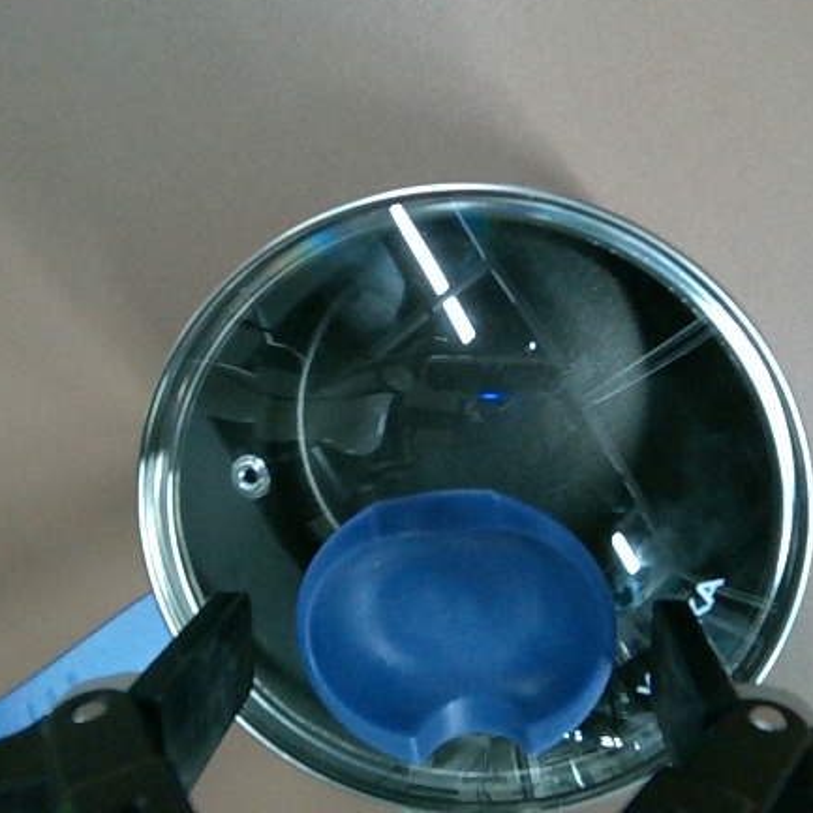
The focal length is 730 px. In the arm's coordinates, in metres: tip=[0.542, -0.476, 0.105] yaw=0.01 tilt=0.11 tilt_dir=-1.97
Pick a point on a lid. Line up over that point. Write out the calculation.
Lid: at (506, 342)
Going straight down, the gripper lands at: (452, 645)
Gap right in the picture ≈ 0.011 m
Gap up in the picture ≈ 0.057 m
Picture right, in the arm's axes = (cos(yaw), sin(yaw)) = (cos(0.01), sin(0.01)) = (1.000, 0.010)
Picture up, in the arm's axes = (-sin(yaw), cos(yaw)) = (-0.010, 1.000)
Move = gap right × picture right + gap up × picture up = 0.011 × (1.000, 0.010) + 0.057 × (-0.010, 1.000) = (0.010, 0.057) m
Goal = tip + move = (0.542, -0.476) + (0.010, 0.057) = (0.552, -0.419) m
Length of the move = √(0.010² + 0.057²) = 0.058 m
Lined up already (within 0.02 m)? 0.058 ≥ 0.02, so no
